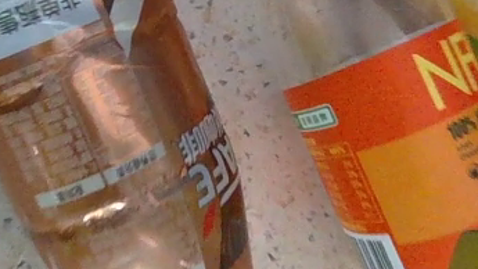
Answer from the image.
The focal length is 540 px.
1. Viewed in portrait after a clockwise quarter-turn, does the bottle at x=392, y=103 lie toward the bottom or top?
bottom
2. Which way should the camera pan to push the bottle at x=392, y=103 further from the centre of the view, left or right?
left
